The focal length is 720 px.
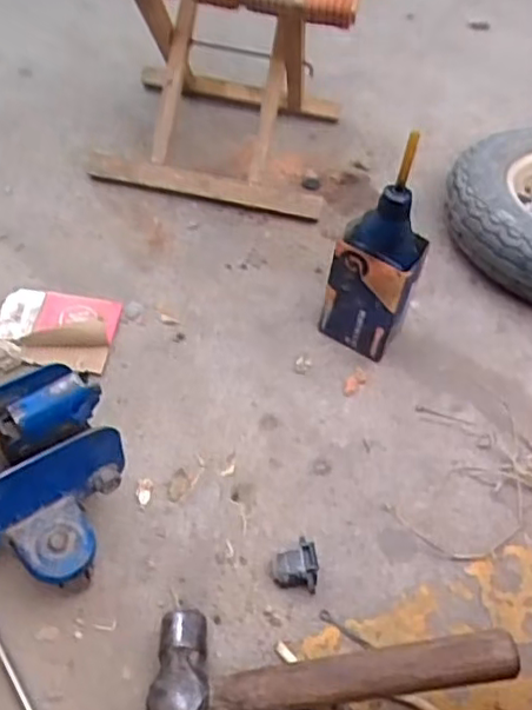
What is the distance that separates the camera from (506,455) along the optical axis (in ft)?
2.272

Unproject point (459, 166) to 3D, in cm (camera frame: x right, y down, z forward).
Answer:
(24.3, -23.7, 89.7)

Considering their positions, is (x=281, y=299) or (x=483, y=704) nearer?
(x=483, y=704)

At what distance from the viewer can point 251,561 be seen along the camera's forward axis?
607 millimetres

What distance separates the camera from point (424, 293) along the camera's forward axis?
83.6cm

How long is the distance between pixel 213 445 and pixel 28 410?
7.83 inches

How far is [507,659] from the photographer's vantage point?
0.488 meters

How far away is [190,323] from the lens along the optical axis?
769 mm

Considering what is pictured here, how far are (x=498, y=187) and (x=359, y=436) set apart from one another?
13.99 inches

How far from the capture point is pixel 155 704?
504mm

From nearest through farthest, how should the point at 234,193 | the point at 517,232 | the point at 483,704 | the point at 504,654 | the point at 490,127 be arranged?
1. the point at 504,654
2. the point at 483,704
3. the point at 517,232
4. the point at 234,193
5. the point at 490,127

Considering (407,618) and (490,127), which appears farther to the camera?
(490,127)

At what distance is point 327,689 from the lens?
49.5 centimetres

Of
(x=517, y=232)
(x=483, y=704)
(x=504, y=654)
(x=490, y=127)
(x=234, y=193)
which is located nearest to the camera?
(x=504, y=654)

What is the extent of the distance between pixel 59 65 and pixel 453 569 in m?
1.013

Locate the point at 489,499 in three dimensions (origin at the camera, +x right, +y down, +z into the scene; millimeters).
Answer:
(202, 131, 663)

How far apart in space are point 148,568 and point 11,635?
0.367ft

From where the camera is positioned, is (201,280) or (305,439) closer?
(305,439)

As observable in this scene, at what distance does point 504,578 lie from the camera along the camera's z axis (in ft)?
2.018

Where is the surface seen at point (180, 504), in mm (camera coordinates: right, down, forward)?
(-74, 130, 636)

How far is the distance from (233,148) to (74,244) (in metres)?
0.287

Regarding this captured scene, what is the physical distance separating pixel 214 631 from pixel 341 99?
817 millimetres

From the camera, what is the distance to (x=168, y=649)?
531 millimetres
